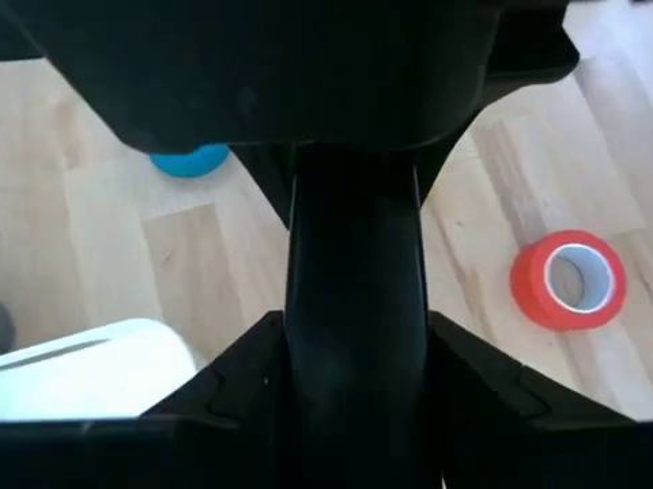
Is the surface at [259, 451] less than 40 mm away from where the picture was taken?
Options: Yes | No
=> No
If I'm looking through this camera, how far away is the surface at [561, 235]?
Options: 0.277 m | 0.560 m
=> 0.277 m
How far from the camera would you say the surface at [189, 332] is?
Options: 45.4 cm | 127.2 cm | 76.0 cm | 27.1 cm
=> 27.1 cm
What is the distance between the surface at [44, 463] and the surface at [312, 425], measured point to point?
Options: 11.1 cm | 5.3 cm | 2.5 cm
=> 5.3 cm
